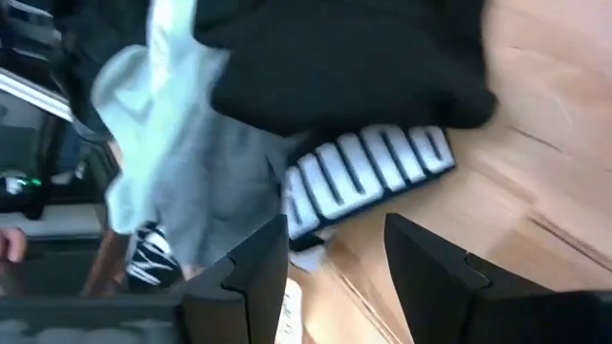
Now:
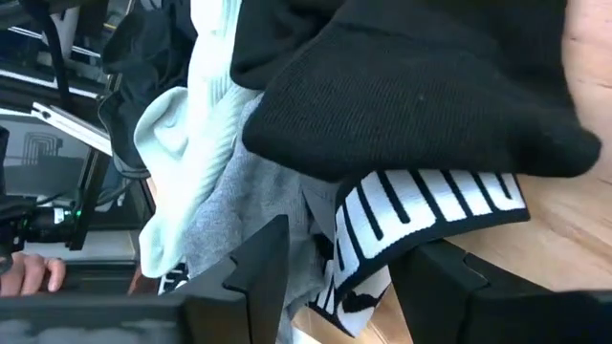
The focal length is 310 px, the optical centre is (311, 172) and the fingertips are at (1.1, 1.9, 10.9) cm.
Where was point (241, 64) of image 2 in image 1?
[204, 23]
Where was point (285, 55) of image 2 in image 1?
[246, 15]
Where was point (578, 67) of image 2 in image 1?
[496, 32]
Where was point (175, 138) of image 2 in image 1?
[138, 98]
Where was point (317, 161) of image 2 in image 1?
[274, 120]
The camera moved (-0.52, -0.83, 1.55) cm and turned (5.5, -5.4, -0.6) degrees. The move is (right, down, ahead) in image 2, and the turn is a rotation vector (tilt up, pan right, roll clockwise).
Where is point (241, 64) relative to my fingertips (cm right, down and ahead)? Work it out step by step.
Match in image 1: (204, 23)
Lens distortion: small
Corrected for the turn = (204, 23) rotated by (-5.5, 5.4, 0.6) degrees = (241, 61)
Shift in y = 61 - 64 = -3 px, too small to triangulate
Depth: about 17.9 cm
Right of the camera = (x - centre x) * depth / focal length = (241 - 311) * 17.9 / 310 = -4.0 cm
Down from the camera = (y - centre y) * depth / focal length = (64 - 172) * 17.9 / 310 = -6.2 cm
Offset = (right, down, depth) - fingertips = (-4.0, -6.2, 17.9) - (1.1, 1.9, 10.9) = (-5.1, -8.1, 7.0) cm
Between the fingers? no
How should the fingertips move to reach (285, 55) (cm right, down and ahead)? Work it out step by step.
Match in image 1: (246, 15)
Lens distortion: small
Corrected for the turn = (246, 15) rotated by (-5.5, 5.4, 0.6) degrees = (279, 52)
Shift in x = 279 - 285 = -6 px, too small to triangulate
Depth: about 16.5 cm
Right of the camera = (x - centre x) * depth / focal length = (285 - 311) * 16.5 / 310 = -1.4 cm
Down from the camera = (y - centre y) * depth / focal length = (55 - 172) * 16.5 / 310 = -6.2 cm
Offset = (right, down, depth) - fingertips = (-1.4, -6.2, 16.5) - (1.1, 1.9, 10.9) = (-2.5, -8.1, 5.6) cm
Between the fingers? no
